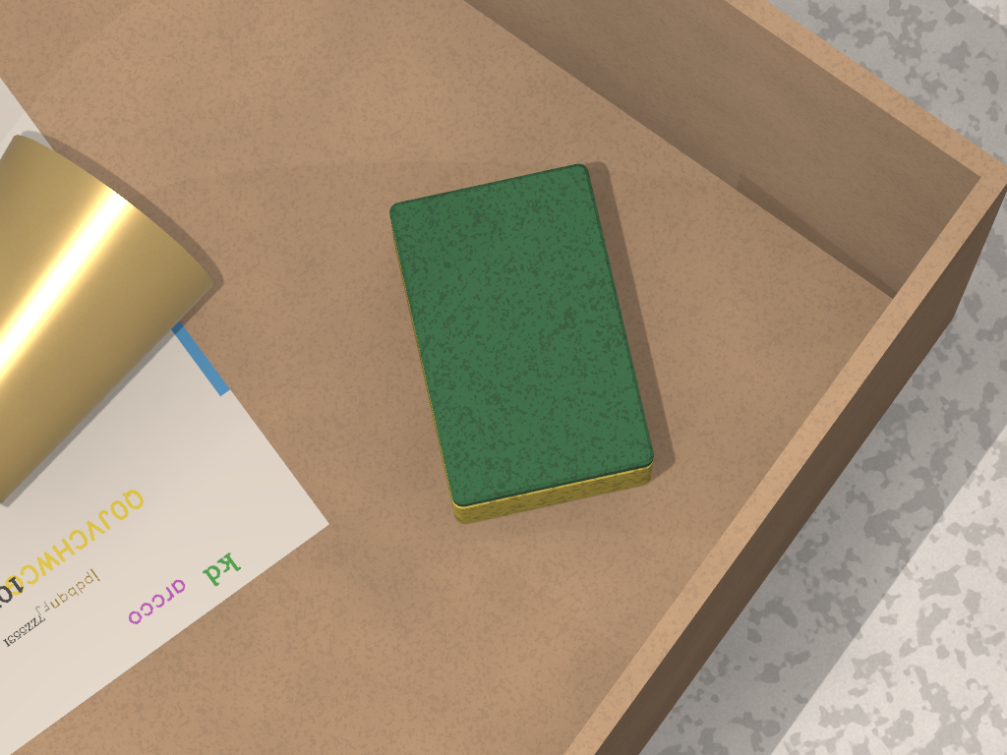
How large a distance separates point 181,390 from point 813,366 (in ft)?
0.583

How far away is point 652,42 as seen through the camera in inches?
46.28

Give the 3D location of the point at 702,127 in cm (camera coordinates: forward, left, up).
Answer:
(122.0, -5.5, 6.9)

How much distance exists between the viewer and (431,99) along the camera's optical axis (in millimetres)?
1264

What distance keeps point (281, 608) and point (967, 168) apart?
0.842 ft

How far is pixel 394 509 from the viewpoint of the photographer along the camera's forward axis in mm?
1241

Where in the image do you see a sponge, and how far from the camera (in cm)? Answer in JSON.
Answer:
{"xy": [522, 343], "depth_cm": 121.4}

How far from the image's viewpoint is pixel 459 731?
1228 millimetres

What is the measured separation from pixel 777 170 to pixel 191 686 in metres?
0.216

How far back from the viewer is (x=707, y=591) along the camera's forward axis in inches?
41.99

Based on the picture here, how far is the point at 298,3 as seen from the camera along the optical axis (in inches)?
49.99

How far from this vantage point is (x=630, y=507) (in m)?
1.240

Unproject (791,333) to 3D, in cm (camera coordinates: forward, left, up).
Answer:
(124.9, -8.1, 1.2)

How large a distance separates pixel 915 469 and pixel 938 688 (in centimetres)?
6.2

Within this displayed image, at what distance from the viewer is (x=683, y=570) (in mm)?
1236
